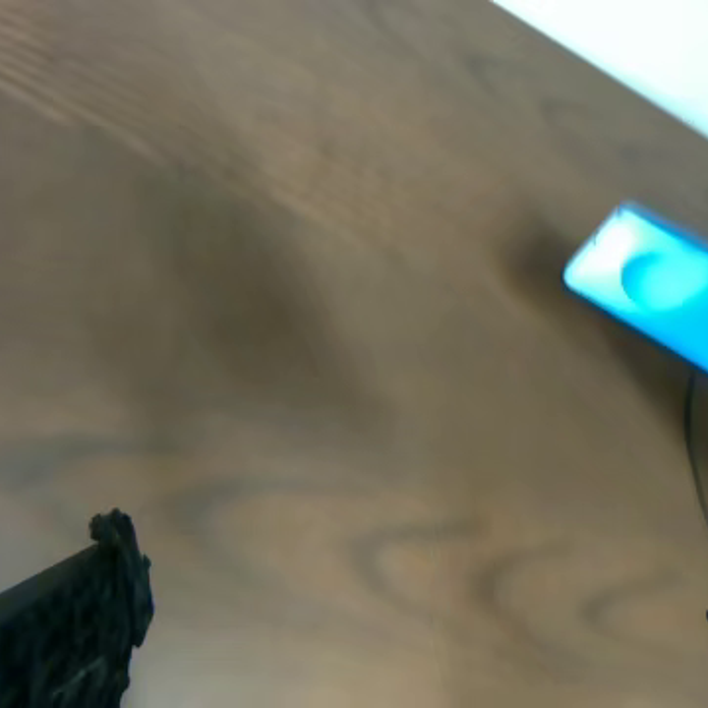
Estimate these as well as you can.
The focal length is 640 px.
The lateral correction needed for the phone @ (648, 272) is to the right.
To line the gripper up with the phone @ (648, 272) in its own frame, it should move 13.0 centimetres right and 5.5 centimetres down.
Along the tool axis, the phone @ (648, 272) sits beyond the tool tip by 30.5 centimetres.
